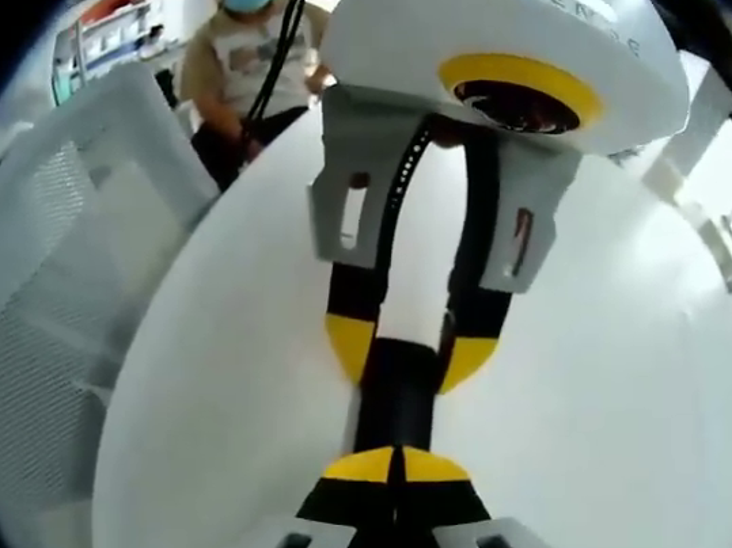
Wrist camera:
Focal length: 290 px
Prompt: What depth does the camera see the surface at [173, 238] at? Answer in millimeters.
Response: Approx. 217mm.

Prompt: For this image, determine the depth of the surface at [575, 160]. Answer in millimeters.
Response: Approx. 75mm.

Prompt: The surface at [375, 223] and the surface at [170, 427]: how much farther off is the second one? Answer in millimeters.
Response: Approx. 20mm.

Prompt: Taking 80mm as the threshold, is the surface at [357, 528] beyond it from the camera? True or false?
Response: False.

Prompt: please estimate depth for the surface at [383, 464]
Answer in millimeters.
Response: Approx. 81mm.

Prompt: distance from camera to the surface at [348, 178]? Answer in millimeters.
Response: Approx. 93mm.

